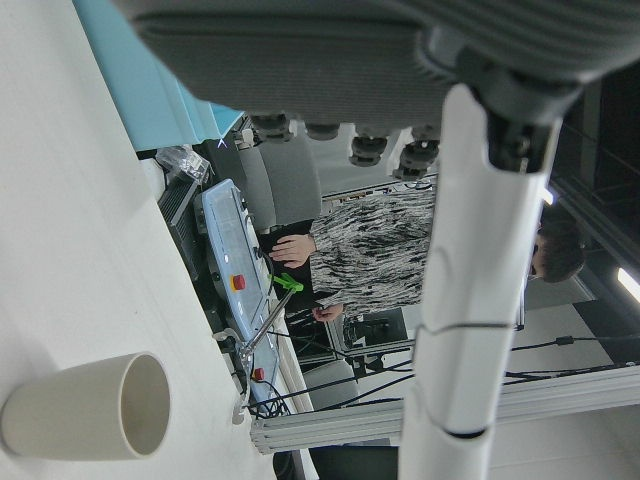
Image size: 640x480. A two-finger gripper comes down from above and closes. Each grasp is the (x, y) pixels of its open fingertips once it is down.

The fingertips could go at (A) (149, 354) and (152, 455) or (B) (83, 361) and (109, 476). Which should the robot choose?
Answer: B

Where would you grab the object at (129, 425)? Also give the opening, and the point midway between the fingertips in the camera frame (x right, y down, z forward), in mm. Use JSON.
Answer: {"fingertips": [[112, 349], [113, 471]], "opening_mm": 90, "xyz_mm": [-162, 132, 358]}

